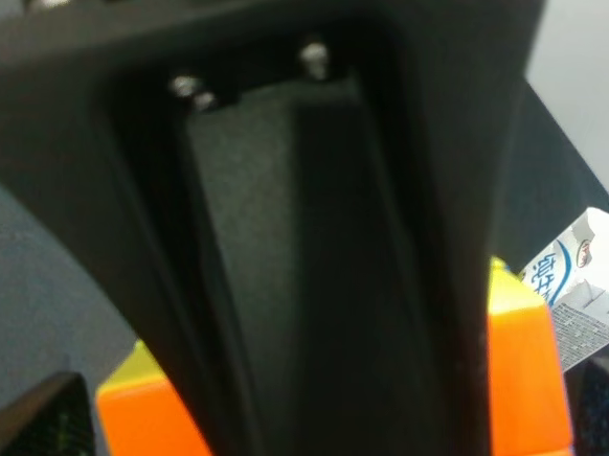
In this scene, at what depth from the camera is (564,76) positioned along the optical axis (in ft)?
1.86

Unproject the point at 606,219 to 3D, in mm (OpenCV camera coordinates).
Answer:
(174, -5, 370)

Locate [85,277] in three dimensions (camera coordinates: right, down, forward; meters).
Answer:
(-0.131, 0.030, 0.384)

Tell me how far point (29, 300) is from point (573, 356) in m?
0.32

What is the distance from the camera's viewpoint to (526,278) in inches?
16.51

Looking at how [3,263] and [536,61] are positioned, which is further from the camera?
[536,61]

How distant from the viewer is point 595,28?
52.8 centimetres

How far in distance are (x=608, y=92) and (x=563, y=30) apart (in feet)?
0.24

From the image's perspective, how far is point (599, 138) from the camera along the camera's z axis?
1.783ft

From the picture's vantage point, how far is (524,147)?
21.83 inches

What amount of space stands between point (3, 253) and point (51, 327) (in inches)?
2.25

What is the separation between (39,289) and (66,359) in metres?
0.05

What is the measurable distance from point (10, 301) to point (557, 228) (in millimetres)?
395

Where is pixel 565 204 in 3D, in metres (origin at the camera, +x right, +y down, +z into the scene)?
(0.214, -0.019, 0.526)

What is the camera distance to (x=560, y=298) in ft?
1.17

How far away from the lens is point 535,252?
486 millimetres

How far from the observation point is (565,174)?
548 mm

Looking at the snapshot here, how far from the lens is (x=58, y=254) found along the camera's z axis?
39.0 cm

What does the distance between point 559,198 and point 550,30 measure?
0.16 metres
